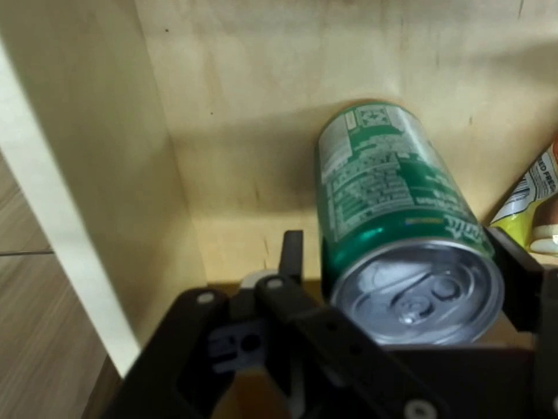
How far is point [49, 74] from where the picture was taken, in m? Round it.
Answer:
0.13m or so.
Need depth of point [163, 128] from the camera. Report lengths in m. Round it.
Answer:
I'd say 0.20m.
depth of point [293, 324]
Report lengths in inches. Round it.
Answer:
Close to 4in.
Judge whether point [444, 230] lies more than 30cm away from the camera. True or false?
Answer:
False.
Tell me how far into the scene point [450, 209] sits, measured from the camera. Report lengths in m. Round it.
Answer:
0.13m.
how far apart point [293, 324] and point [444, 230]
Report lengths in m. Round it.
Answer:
About 0.05m.
